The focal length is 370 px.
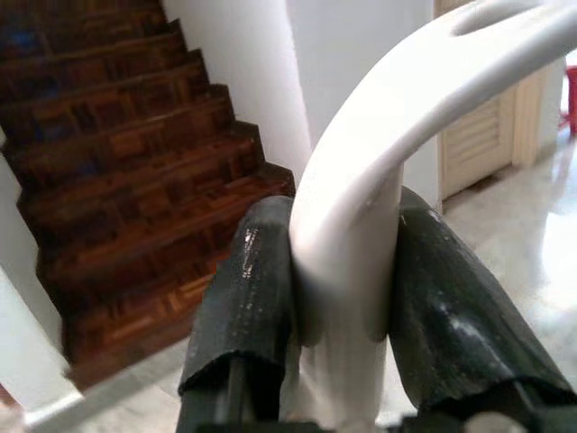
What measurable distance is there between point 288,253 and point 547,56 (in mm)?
71

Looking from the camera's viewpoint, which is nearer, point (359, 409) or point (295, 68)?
point (359, 409)

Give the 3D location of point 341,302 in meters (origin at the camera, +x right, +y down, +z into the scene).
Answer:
(0.010, 0.017, 0.068)

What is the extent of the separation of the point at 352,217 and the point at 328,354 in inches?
1.38

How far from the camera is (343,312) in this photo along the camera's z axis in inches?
2.74

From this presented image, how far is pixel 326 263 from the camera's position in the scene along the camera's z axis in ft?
0.211

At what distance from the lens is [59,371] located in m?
0.949

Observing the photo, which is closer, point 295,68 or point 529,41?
point 529,41

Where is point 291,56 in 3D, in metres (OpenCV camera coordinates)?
(0.008, -0.437, 1.044)

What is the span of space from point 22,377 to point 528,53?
1.193 m

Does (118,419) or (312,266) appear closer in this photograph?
(312,266)

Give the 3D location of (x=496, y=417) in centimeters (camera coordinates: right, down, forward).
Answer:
(4.5, 4.5, 7.9)

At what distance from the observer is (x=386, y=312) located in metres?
0.072

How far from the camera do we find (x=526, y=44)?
79 mm

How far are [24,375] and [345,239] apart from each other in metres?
1.164

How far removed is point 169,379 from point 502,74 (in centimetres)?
120.4

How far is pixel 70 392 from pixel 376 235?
1.198 meters

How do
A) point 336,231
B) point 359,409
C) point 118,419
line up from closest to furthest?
point 336,231 < point 359,409 < point 118,419

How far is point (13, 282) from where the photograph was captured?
0.886m

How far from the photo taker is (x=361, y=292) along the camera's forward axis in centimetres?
6.6

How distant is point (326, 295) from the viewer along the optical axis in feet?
0.222

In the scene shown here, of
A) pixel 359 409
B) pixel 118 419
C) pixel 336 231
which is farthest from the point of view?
pixel 118 419

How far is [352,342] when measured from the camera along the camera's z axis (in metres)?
0.075
